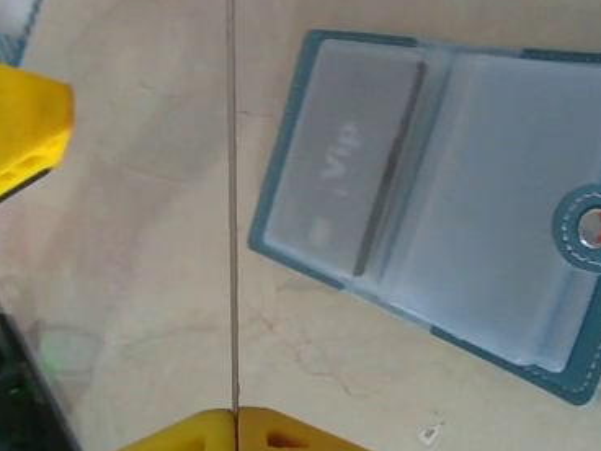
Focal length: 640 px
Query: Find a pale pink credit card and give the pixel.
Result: I can't spot any pale pink credit card.
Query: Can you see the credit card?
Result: yes
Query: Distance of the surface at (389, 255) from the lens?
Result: approx. 9.8 inches
